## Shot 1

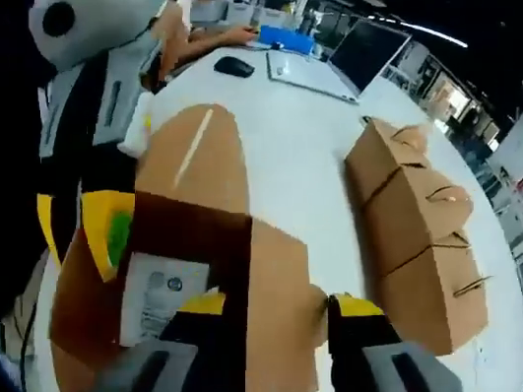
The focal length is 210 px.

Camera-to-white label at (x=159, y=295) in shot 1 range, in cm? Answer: 13.4
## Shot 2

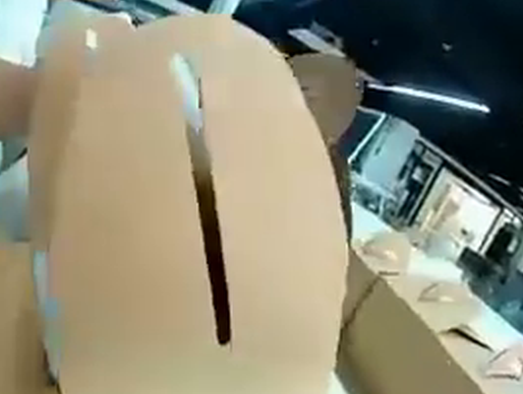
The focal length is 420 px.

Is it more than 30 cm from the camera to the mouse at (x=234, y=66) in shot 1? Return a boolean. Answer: true
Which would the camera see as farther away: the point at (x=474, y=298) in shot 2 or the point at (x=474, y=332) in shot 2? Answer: point at (x=474, y=298) in shot 2
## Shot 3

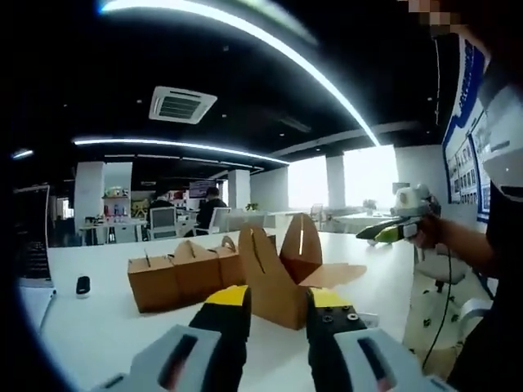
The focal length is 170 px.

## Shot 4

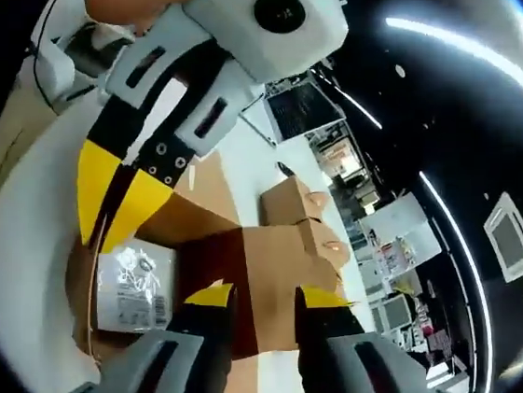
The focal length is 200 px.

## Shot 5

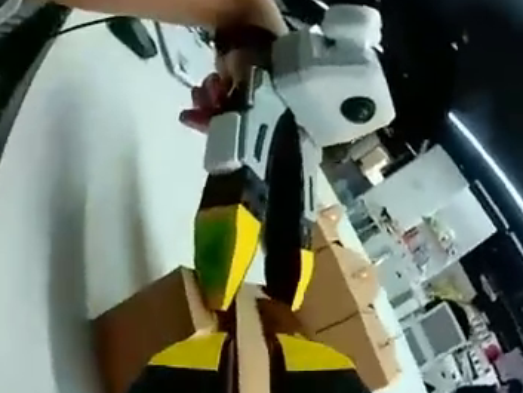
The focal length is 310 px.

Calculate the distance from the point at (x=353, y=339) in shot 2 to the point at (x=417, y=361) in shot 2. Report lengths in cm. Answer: 8.8
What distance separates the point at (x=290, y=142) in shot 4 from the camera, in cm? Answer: 91.4
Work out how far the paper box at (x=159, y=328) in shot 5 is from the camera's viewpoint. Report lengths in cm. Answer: 13.2
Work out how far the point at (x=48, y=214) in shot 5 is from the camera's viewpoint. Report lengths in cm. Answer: 17.1
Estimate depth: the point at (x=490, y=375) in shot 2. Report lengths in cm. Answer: 23.3
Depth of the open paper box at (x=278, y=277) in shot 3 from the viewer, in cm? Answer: 21.9
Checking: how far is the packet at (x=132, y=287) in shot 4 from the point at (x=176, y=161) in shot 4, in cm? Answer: 10.9
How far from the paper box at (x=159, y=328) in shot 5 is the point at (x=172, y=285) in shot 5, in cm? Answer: 2.2
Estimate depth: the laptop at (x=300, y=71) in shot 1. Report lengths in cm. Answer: 53.3
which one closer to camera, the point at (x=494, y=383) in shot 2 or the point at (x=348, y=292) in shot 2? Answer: point at (x=494, y=383) in shot 2
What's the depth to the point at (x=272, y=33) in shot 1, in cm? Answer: 77.5
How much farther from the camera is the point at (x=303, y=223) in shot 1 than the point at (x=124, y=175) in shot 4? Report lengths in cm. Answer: 14.5
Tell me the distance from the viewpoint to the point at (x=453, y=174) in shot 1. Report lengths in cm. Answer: 45.4
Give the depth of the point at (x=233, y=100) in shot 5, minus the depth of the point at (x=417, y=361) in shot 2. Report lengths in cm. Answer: -10.2
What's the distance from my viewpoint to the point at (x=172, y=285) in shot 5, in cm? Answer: 13.8
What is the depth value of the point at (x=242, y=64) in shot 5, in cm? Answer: 19.5
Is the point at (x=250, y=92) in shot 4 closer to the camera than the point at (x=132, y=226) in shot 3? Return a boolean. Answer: true
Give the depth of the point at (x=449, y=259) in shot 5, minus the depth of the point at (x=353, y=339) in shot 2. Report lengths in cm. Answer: 298.0
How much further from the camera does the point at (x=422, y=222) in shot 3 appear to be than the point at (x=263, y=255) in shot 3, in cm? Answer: 3.8
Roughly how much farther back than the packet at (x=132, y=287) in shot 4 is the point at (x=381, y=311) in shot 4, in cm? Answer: 168.6
